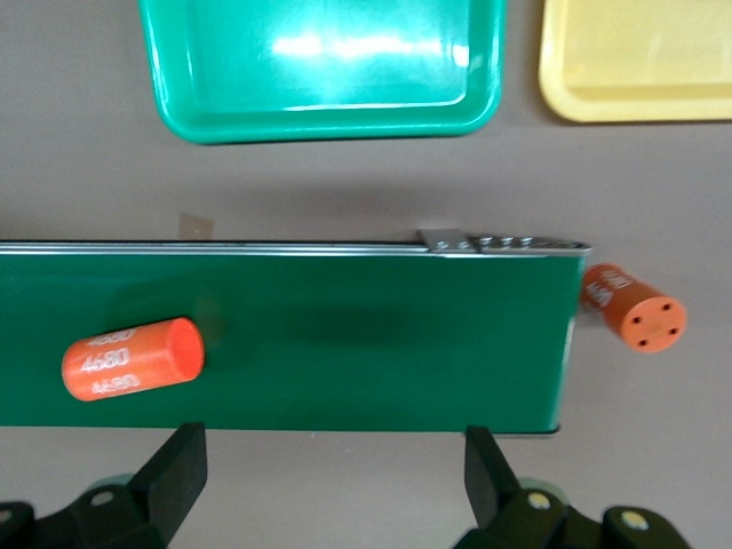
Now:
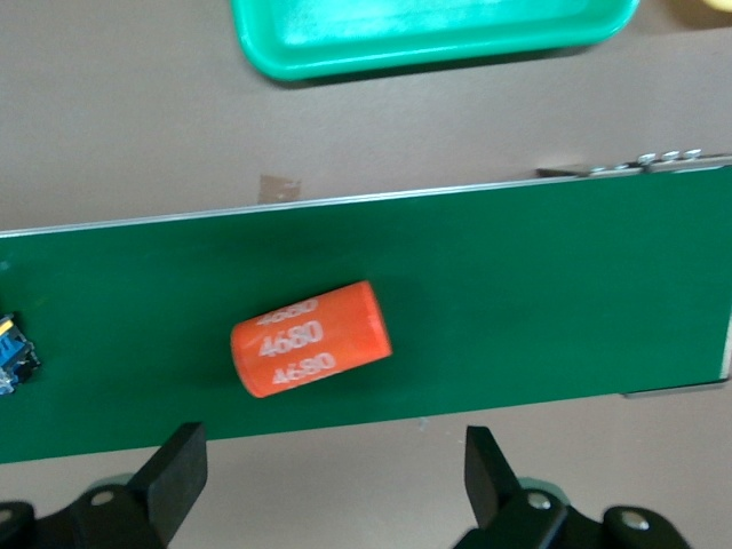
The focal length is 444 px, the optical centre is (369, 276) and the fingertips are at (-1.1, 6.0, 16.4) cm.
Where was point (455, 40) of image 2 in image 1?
[341, 122]
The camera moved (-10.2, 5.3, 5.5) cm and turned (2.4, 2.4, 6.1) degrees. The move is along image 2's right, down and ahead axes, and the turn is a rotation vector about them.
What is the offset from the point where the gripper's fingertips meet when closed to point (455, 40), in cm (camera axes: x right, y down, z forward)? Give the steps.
Match in image 1: (341, 122)
Lens distortion: small
Corrected for the turn = (341, 122) rotated by (-2.4, -2.4, -6.1) degrees = (308, 147)
Parallax in x = 308 − 455 = -147 px
Pixels from centre = 308 − 369 = -61 px
Depth = (focal length × move right − pixels from centre × move ahead) ÷ parallax = (444 × (-10.2) − (-61) × 5.5) ÷ (-147) = (-4528.8 − (-335.5)) ÷ (-147) = -4193.3 ÷ (-147) = 28.5 cm
Right of the camera ≈ 5.6 cm
Down from the camera ≈ -15.3 cm
From the fingertips = (right, down, depth) − fingertips = (5.6, -15.3, 28.5) − (-1.1, 6.0, 16.4) = (6.7, -21.3, 12.1) cm
Is that point where the fingertips would close? no
